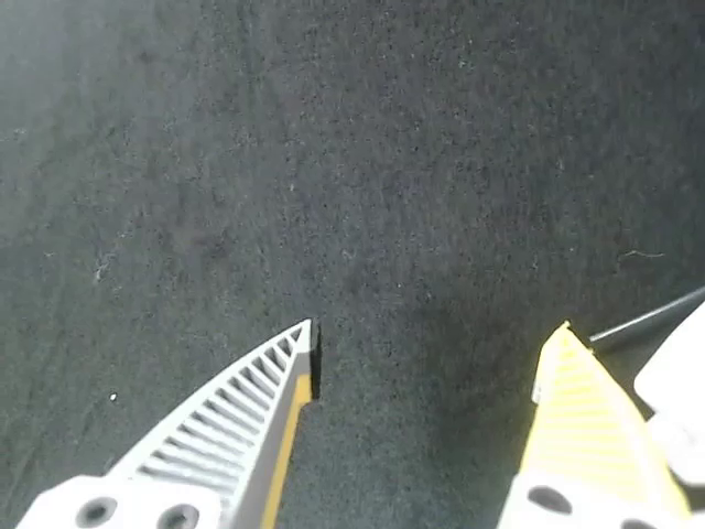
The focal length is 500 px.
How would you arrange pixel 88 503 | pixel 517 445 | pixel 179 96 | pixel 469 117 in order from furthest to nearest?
pixel 179 96, pixel 469 117, pixel 517 445, pixel 88 503

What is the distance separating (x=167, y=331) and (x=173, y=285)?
0.017 m

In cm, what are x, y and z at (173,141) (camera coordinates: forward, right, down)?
(20.9, -7.0, -4.9)

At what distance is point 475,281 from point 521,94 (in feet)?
0.206

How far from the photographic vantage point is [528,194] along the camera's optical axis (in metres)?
0.153

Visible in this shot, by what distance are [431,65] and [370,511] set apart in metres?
0.146

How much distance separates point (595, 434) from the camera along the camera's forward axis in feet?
0.294

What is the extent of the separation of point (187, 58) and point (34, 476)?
0.594 ft

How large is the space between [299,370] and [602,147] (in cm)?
11.0

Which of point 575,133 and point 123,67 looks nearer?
point 575,133

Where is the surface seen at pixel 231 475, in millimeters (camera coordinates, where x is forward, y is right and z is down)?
(83, -18, 36)

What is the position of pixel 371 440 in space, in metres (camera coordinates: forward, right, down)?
(0.153, 0.009, 0.055)

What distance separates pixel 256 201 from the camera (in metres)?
0.188

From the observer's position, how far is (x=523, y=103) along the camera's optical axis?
160 millimetres

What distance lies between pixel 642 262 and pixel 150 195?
178 millimetres

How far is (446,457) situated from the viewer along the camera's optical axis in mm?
144

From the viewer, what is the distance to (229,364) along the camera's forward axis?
0.176 meters

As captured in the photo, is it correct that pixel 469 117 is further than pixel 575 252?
Yes

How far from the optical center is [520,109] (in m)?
0.160

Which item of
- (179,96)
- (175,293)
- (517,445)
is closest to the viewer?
(517,445)

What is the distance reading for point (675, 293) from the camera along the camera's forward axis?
0.133 m

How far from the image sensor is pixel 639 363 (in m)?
0.133

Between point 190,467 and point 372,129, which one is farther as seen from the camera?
point 372,129
